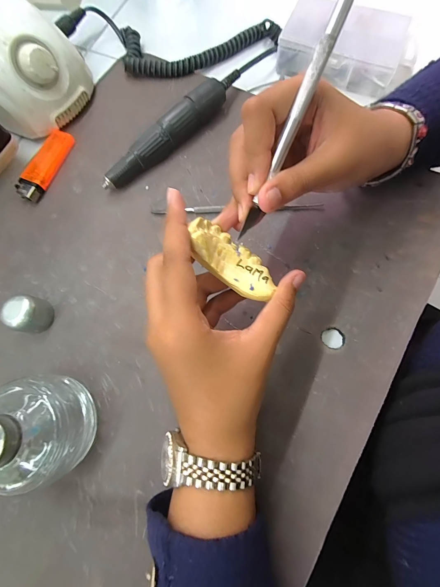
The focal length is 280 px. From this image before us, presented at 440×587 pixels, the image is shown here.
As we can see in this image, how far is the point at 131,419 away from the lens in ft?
0.734

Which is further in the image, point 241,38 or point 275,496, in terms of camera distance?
point 241,38

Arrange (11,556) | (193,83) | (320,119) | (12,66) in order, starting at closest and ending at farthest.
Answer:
(320,119), (11,556), (12,66), (193,83)

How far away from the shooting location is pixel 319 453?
213 millimetres

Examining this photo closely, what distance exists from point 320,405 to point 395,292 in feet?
0.373

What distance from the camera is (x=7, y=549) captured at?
0.201 meters

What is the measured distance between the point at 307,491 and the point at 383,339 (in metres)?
0.129

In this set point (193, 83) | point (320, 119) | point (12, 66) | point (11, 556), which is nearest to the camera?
point (320, 119)

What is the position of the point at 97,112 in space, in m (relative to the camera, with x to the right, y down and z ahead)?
(-0.133, -0.197, 0.308)

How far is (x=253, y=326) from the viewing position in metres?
0.172

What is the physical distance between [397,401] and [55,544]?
281mm

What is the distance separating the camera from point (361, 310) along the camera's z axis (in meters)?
0.238

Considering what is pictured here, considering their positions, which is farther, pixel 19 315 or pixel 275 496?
pixel 19 315

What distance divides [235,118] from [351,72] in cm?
12.2

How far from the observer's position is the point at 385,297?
0.239 meters

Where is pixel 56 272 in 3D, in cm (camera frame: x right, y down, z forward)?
(-15.0, -1.9, 26.0)

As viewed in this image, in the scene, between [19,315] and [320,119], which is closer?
[320,119]

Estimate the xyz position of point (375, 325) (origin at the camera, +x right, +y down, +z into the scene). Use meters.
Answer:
(0.129, 0.026, 0.234)

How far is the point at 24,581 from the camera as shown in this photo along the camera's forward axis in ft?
0.646

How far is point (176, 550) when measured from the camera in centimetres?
14.7

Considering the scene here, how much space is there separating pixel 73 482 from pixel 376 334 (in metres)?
0.263

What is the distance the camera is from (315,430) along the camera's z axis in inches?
8.54

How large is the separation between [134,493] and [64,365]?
0.113 m
